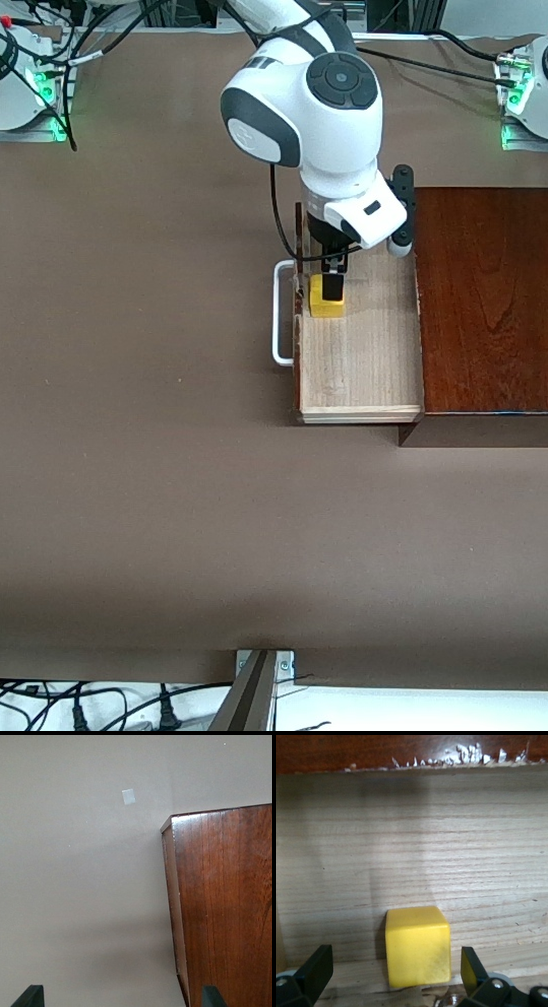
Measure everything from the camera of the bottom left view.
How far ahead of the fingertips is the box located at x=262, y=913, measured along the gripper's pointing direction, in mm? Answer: 238 mm
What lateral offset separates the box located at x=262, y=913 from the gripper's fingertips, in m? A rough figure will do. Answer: 0.19 m right
